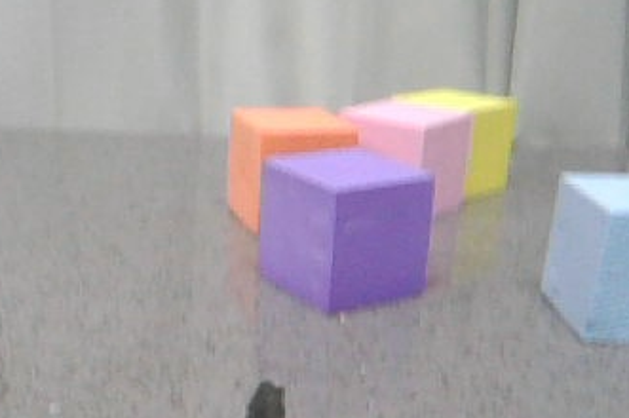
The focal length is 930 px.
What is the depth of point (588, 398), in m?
0.363
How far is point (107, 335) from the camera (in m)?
0.402
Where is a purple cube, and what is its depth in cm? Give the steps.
Position in the image: (344, 244)
Edges: (260, 226), (429, 235)
Apparent span = √((429 − 260)² + (235 − 226)²) = 169 px
Actual span ≈ 8.2 cm
Depth = focal length × actual span ÷ apparent span = 930 × 8.2 ÷ 169 = 45.1 cm
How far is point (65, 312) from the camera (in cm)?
42.4
